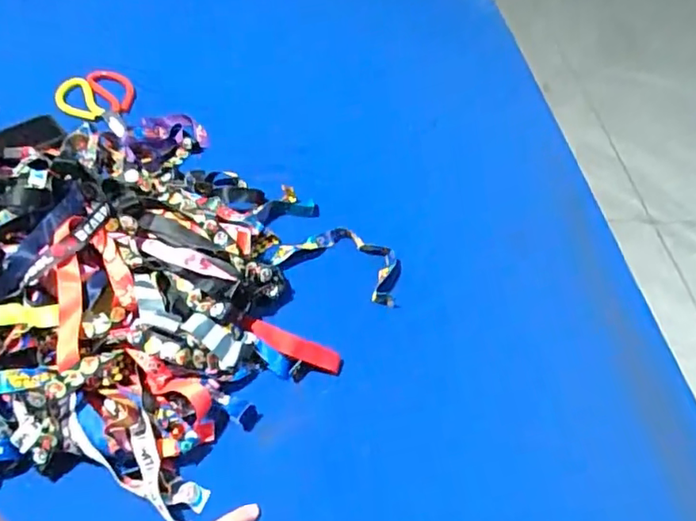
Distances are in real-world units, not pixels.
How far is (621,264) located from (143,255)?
655 millimetres

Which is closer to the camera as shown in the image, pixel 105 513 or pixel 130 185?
pixel 105 513

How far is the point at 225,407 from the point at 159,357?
82mm

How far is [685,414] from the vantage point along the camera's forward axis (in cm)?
69.2

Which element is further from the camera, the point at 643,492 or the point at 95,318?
the point at 643,492

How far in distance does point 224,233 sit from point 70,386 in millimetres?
227

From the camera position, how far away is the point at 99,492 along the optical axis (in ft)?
1.642

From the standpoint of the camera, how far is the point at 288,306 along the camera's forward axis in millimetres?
646

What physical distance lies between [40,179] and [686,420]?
2.665 ft

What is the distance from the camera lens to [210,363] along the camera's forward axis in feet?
1.830

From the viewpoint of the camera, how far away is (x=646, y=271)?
1.872m

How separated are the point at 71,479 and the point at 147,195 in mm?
304

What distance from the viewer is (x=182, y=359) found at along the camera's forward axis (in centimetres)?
53.0

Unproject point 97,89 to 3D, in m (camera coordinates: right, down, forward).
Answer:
(-0.398, -0.272, 0.890)

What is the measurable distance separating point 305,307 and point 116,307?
20.7 centimetres

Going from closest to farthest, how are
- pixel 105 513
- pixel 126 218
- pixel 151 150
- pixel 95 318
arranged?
pixel 105 513
pixel 95 318
pixel 126 218
pixel 151 150

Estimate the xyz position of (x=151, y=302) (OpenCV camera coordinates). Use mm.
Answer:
(-198, 42, 565)

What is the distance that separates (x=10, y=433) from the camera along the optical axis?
1.678 ft

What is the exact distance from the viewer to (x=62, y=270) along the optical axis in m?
0.564

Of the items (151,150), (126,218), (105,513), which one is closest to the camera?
(105,513)

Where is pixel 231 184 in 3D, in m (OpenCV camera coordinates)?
(-0.156, -0.103, 0.750)

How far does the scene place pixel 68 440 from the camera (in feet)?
1.646
